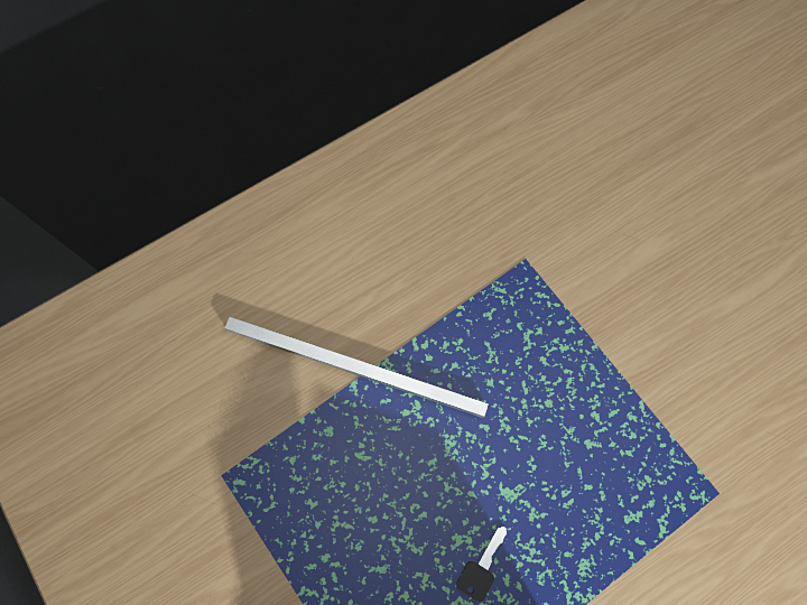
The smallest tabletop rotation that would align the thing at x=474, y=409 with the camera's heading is 71 deg.
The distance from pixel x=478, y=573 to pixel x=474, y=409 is 10.2 cm.
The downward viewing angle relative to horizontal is 74 deg.
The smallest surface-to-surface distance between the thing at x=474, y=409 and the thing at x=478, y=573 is 7.1 cm.
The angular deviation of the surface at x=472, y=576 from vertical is 90 deg.
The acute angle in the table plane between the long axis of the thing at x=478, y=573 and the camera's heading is 32 deg.
